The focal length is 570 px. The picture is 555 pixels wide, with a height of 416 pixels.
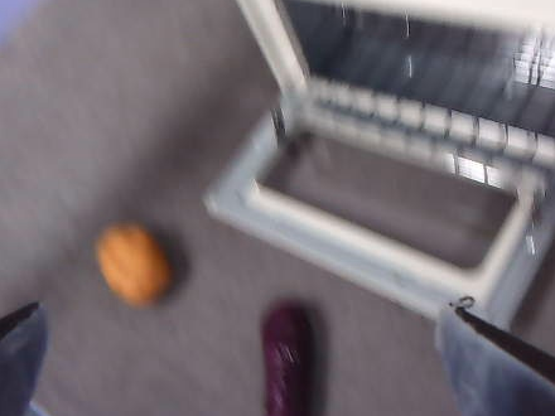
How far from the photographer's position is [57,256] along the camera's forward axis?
2.078 ft

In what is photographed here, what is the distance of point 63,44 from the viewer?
31.98 inches

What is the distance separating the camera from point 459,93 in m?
0.545

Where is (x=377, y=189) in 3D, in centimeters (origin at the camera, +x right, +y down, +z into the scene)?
(9.8, -1.8, 56.2)

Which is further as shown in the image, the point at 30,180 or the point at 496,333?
the point at 30,180

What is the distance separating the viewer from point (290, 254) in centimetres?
55.7

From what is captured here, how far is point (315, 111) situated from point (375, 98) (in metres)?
0.069

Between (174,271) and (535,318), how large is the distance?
33.3cm

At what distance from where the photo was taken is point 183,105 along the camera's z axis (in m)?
0.686

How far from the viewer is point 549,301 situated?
0.473 m

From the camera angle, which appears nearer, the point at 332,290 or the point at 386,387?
the point at 386,387

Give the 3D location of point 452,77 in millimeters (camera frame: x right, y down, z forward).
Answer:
(168, -126, 557)

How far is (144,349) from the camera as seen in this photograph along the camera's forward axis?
552 millimetres

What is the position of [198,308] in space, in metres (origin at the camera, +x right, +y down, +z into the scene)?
(-0.078, 0.099, 0.556)

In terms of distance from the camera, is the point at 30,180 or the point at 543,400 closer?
the point at 543,400

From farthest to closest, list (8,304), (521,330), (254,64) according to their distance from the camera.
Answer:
(254,64) > (8,304) > (521,330)

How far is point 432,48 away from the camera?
1.905 ft

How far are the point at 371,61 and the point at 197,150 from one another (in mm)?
214

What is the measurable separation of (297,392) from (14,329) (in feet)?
1.293

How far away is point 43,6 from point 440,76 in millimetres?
637

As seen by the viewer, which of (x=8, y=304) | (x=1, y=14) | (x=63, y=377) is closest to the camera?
(x=63, y=377)

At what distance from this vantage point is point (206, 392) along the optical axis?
1.693 feet

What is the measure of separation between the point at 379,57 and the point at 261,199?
199 millimetres
